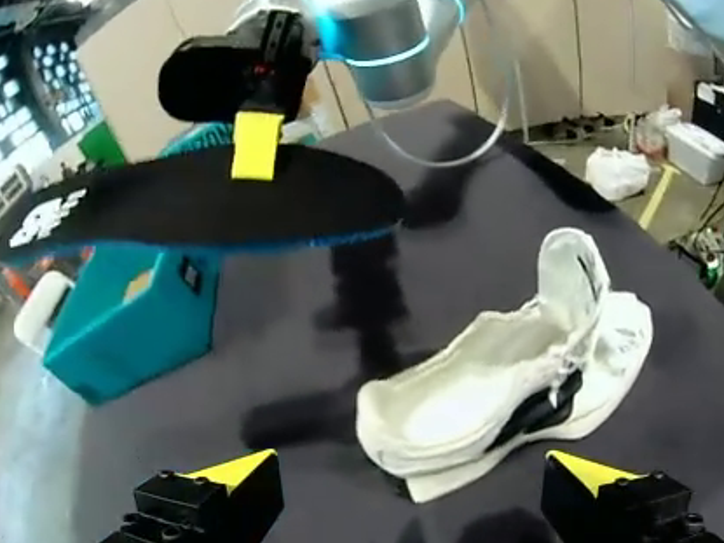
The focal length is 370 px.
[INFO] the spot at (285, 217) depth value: 16 centimetres
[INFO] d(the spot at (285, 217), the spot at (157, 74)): 255 centimetres
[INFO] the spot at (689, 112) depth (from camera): 185 centimetres
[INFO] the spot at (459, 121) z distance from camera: 84 centimetres
